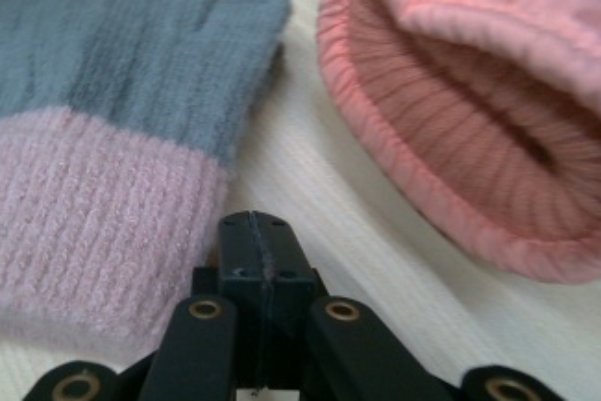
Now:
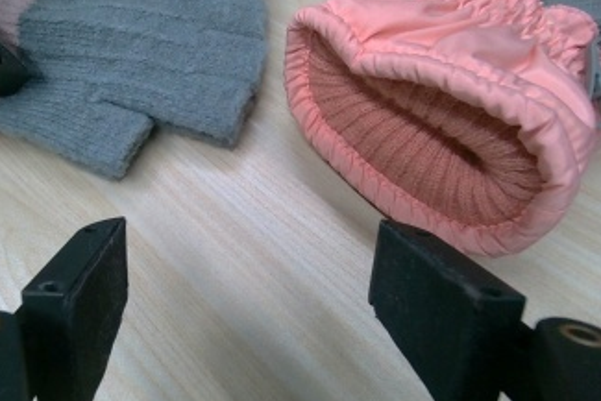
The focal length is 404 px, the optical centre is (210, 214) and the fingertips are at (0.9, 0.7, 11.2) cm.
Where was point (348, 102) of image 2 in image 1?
[391, 65]
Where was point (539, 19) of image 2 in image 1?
out of view
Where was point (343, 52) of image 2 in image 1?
out of view
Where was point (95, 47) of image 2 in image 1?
out of view
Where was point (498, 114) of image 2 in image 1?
[592, 104]
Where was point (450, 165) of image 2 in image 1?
[508, 160]
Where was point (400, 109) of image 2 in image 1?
[455, 82]
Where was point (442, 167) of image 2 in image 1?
[498, 161]
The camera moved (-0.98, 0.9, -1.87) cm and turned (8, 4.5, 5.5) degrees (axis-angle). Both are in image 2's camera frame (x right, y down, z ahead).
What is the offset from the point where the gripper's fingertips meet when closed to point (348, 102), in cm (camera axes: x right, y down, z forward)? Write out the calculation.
Same point in image 1: (391, 65)
Lens distortion: small, but the shift is too small to rely on once the turn is undone
Depth by eye ≈ 13.5 cm
Right of the camera = (x - centre x) * depth / focal length = (348 - 210) * 13.5 / 404 = 4.6 cm
Down from the camera = (y - centre y) * depth / focal length = (102 - 214) * 13.5 / 404 = -3.7 cm
Offset = (right, down, depth) - fingertips = (4.6, -3.7, 13.5) - (0.9, 0.7, 11.2) = (3.7, -4.4, 2.3) cm
Between the fingers? no
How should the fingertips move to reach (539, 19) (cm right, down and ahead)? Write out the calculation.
Same point in image 1: out of view, so can't triangulate
Depth by eye ≈ 12.0 cm
Right of the camera ≈ 9.9 cm
Down from the camera ≈ -5.9 cm
Offset = (right, down, depth) - fingertips = (9.9, -5.9, 12.0) - (0.9, 0.7, 11.2) = (9.0, -6.6, 0.8) cm
Between the fingers? no
